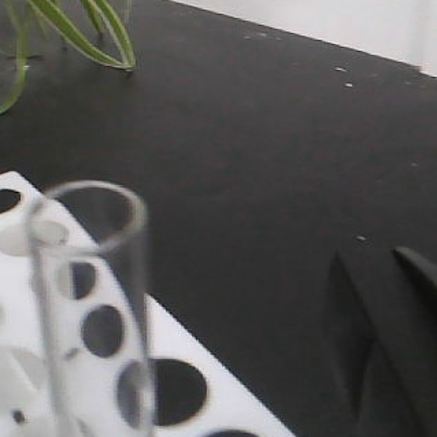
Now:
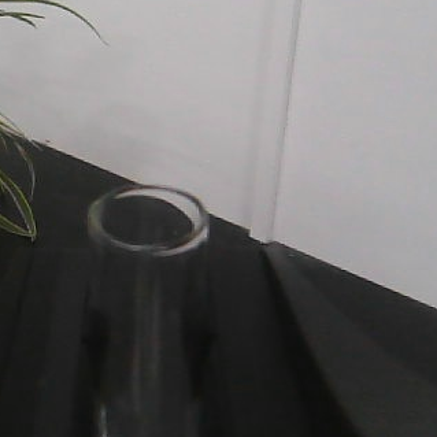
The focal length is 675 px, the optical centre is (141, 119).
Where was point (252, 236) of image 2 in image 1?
[425, 72]
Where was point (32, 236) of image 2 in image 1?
[128, 67]
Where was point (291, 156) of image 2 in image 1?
out of view
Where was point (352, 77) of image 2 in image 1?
out of view
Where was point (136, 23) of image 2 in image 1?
out of view
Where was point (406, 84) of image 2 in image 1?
out of view
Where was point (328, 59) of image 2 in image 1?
out of view
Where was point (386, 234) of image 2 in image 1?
out of view
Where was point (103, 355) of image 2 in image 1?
on the gripper
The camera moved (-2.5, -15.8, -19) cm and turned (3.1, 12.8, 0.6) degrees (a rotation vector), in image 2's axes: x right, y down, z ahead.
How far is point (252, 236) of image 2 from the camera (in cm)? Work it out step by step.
Match in image 1: (425, 72)
Lens distortion: small
Corrected for the turn = (425, 72) rotated by (-3.1, -12.8, -0.6) degrees = (260, 109)
Shift in y = 109 - 236 = -127 px
Pixels from centre = 109 - 119 = -10 px
Depth = (focal length * move down - pixels from centre * move ahead) / shift = (675 * (-15.8) - (-10) * (-19)) / (-127) = (-10665 - 190) / (-127) = -10855 / (-127) = 85.5 cm
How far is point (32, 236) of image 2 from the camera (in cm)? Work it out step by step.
Match in image 1: (128, 67)
Lens distortion: small
Corrected for the turn = (128, 67) rotated by (-3.1, -12.8, -0.6) degrees = (-26, 104)
Shift in y = 104 - 236 = -132 px
Pixels from centre = 104 - 119 = -15 px
Depth = (focal length * move down - pixels from centre * move ahead) / shift = (675 * (-15.8) - (-15) * (-19)) / (-132) = (-10665 - 285) / (-132) = -10950 / (-132) = 83.0 cm
